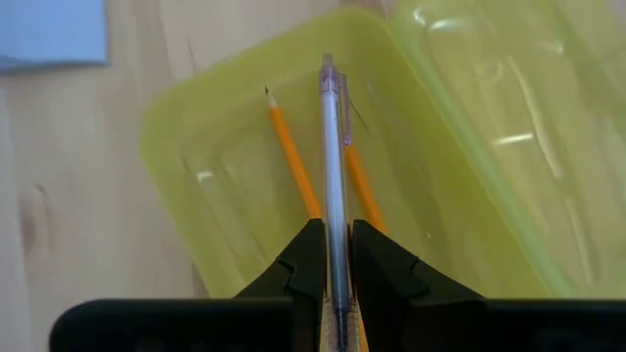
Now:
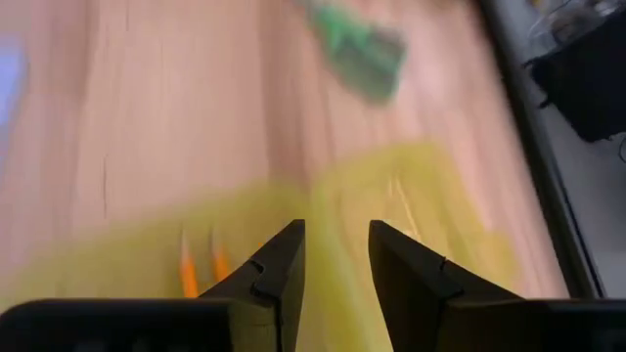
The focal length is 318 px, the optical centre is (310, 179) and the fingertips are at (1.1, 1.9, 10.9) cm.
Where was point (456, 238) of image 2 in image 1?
[588, 61]
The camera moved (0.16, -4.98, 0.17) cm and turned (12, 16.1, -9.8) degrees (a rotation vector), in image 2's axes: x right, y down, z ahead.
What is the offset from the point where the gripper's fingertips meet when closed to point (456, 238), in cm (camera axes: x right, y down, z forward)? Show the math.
In image 1: (588, 61)
Lens distortion: small
Corrected for the turn = (588, 61) rotated by (-12, -16.1, 9.8) degrees = (460, 177)
Parallax in y = 177 - 238 = -61 px
Pixels from centre = 177 - 179 = -2 px
Depth = (focal length · move down - pixels from centre · move ahead) / parallax = (318 · (-4.98) - (-2) · 0.17) / (-61) = (-1583.64 - (-0.34)) / (-61) = -1583.3 / (-61) = 26.0 cm
Right of the camera = (x - centre x) · depth / focal length = (456 - 310) · 26.0 / 318 = 11.9 cm
Down from the camera = (y - centre y) · depth / focal length = (238 - 179) · 26.0 / 318 = 4.8 cm
From the fingertips = (right, down, depth) - fingertips = (11.9, 4.8, 26.0) - (1.1, 1.9, 10.9) = (10.8, 2.9, 15.1) cm
Between the fingers? no
